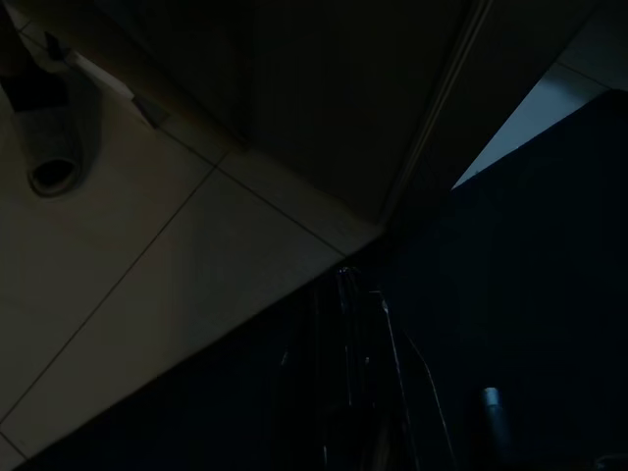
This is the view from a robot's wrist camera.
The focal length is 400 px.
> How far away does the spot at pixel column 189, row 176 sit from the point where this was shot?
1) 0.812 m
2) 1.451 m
1
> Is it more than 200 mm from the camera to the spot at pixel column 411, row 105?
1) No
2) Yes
2
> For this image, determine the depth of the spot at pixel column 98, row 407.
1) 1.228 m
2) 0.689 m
2
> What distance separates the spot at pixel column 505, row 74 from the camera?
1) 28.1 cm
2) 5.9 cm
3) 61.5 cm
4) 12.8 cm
1
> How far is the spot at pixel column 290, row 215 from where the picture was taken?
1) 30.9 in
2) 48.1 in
1
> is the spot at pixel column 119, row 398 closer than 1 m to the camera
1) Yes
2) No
1
